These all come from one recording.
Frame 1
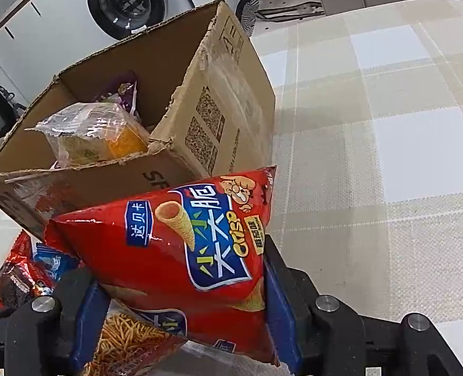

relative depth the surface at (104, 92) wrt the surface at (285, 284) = 219mm.
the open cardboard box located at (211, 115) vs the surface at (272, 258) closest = The surface at (272, 258).
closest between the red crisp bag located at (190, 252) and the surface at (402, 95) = The red crisp bag located at (190, 252).
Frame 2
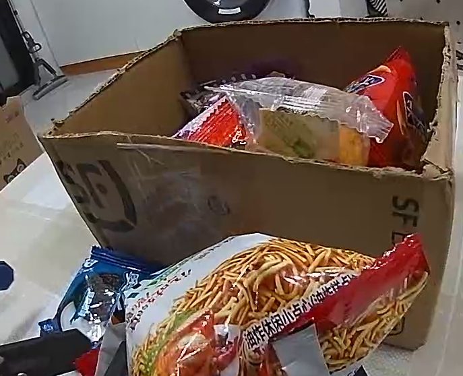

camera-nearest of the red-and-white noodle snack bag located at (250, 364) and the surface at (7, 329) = The red-and-white noodle snack bag located at (250, 364).
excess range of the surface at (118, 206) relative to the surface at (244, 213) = 50mm.
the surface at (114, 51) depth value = 2549mm.
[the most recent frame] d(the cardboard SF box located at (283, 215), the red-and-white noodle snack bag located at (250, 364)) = 91mm.
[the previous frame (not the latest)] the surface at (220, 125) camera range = 171mm.
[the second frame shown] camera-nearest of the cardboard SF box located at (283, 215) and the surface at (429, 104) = The cardboard SF box located at (283, 215).
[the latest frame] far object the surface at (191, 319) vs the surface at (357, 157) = The surface at (357, 157).
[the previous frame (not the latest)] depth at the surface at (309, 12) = 1626mm.
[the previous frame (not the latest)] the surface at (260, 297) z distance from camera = 96mm.
